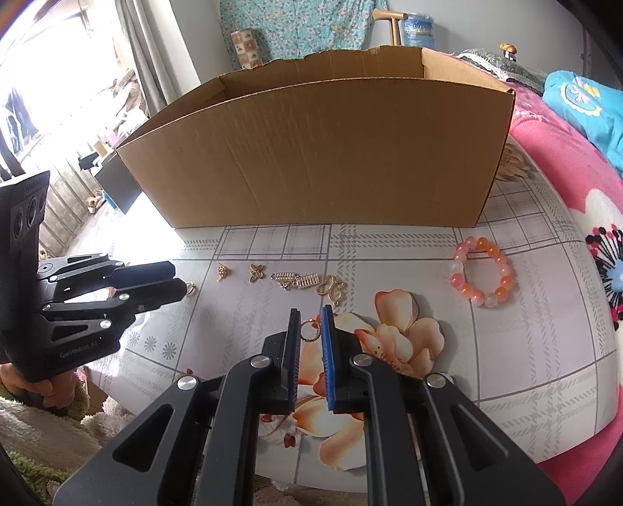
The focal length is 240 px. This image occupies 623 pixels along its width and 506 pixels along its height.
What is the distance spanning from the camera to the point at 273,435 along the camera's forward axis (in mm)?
108

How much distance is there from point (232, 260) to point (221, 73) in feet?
6.753

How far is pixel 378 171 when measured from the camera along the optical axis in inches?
5.42

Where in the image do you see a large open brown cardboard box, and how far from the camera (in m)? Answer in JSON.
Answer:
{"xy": [312, 155], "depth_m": 0.137}

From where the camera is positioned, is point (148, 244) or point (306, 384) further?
point (148, 244)

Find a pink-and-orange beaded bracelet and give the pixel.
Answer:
(482, 273)

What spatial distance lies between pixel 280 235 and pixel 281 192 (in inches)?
1.56

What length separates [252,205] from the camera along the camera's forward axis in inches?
7.31

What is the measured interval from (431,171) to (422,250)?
0.191 ft

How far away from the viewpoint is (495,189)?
16.7 centimetres

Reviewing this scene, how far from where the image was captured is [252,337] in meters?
0.149

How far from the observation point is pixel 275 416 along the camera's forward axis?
0.378ft

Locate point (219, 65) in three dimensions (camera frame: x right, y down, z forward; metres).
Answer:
(-0.724, -1.561, 1.370)

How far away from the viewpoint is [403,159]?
0.126 m

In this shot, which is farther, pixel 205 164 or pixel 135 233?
pixel 135 233

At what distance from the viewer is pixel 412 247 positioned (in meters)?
0.163

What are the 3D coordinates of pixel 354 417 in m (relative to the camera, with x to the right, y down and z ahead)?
(0.025, 0.087, 0.107)

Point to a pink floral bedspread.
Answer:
(584, 175)

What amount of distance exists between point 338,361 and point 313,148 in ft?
0.376

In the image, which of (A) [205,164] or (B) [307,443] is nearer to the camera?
(B) [307,443]
